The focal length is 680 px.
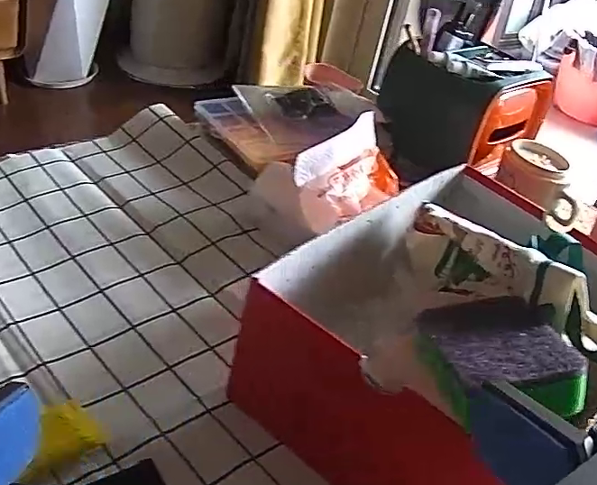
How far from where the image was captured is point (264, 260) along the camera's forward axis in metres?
0.56

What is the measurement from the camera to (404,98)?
0.71 meters

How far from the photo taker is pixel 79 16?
163.6 cm

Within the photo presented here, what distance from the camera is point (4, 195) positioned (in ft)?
1.85

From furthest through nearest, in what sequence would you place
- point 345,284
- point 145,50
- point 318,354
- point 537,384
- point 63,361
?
point 145,50
point 345,284
point 63,361
point 318,354
point 537,384

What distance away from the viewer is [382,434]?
0.36 meters

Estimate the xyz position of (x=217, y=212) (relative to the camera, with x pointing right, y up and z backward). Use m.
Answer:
(-0.072, 0.027, -0.603)

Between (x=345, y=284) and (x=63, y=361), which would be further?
(x=345, y=284)

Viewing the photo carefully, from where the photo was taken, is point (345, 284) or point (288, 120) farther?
point (288, 120)

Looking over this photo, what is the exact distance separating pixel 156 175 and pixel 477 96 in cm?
32.9

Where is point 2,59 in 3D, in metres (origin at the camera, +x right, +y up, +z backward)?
(-0.747, 0.464, -1.550)

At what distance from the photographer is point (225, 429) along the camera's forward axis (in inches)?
16.52

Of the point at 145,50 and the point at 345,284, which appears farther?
the point at 145,50

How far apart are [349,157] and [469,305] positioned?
0.22m

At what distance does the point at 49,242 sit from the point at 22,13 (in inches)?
48.42

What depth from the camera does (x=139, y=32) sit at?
6.081 feet

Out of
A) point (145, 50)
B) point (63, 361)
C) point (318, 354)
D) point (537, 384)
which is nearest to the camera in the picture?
point (537, 384)

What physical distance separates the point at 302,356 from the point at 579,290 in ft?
0.56

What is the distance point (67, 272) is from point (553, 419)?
1.487 ft

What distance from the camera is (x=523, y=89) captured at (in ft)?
2.33

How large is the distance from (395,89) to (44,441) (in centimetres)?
51.7

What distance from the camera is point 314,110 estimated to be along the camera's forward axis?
0.70 m

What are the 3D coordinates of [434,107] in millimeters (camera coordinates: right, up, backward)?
(143, 140, -690)
